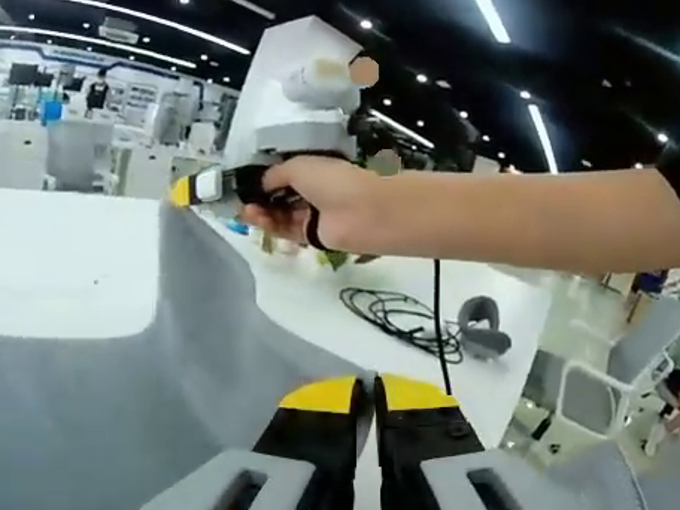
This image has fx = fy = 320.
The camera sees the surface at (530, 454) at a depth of 1.106m.
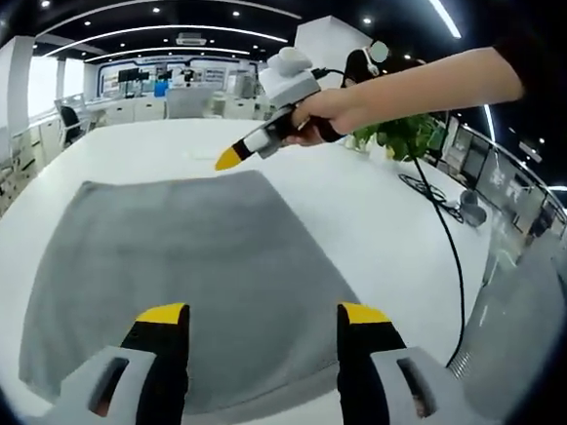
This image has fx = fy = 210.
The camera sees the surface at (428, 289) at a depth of 0.234m.
